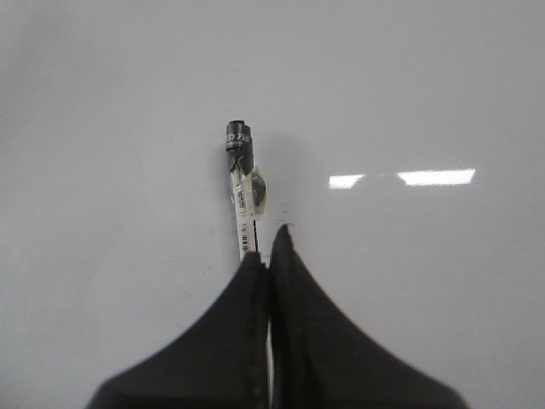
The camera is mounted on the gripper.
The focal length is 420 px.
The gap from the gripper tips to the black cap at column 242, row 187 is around 214 mm.
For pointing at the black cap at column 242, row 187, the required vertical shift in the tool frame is down.
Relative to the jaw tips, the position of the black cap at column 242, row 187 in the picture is higher.
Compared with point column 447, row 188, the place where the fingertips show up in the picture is lower.
